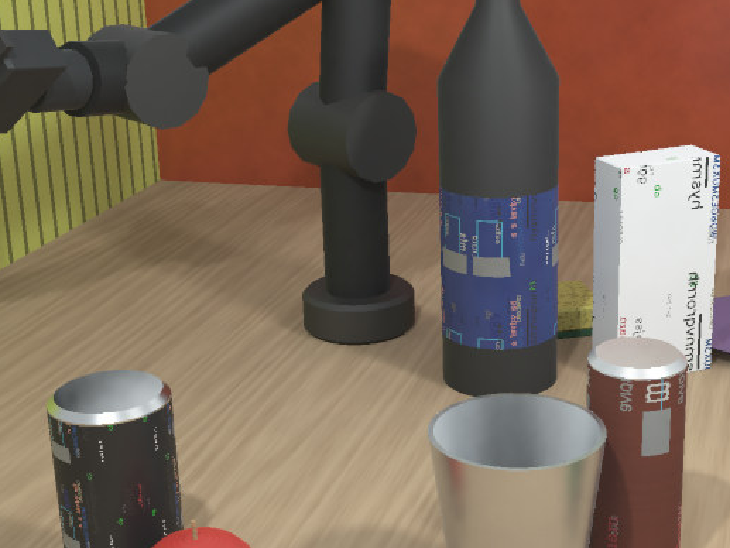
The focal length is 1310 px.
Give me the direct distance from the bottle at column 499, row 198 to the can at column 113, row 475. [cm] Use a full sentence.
From the bottle at column 499, row 198 to the can at column 113, row 475 it is 36.1 cm.
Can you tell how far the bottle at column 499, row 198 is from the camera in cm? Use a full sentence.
From the viewpoint of this photo, the bottle at column 499, row 198 is 92.5 cm away.
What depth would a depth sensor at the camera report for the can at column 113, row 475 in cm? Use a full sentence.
The camera's distance to the can at column 113, row 475 comes out to 69.2 cm.
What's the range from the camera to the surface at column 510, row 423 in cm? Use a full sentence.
The z-distance from the camera to the surface at column 510, row 423 is 71.6 cm.
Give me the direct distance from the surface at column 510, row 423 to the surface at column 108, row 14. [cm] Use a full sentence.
Measured point to point, the surface at column 510, row 423 and the surface at column 108, row 14 are 92.9 cm apart.
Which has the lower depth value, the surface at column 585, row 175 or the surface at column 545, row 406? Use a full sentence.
Comparing how far the surface at column 585, row 175 and the surface at column 545, row 406 are from the camera, the nearer is the surface at column 545, row 406.
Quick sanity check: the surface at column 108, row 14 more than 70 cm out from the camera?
yes
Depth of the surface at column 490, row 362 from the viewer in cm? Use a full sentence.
The surface at column 490, row 362 sits 96.7 cm from the camera.
